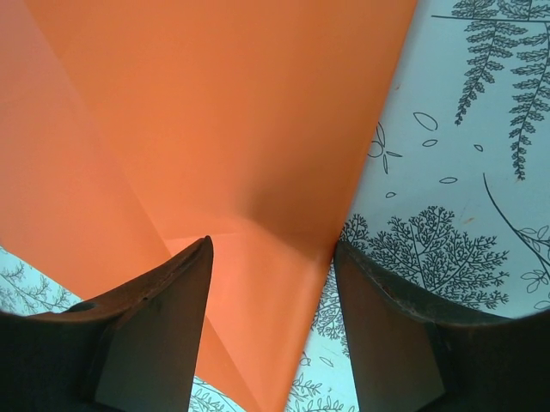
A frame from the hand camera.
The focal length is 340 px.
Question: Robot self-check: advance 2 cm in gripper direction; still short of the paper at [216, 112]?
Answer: Yes.

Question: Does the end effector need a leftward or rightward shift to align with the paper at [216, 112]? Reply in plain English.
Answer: Confirmed: left.

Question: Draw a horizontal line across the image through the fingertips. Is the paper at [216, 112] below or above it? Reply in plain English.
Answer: The paper at [216, 112] appears above the fingertips in the image.

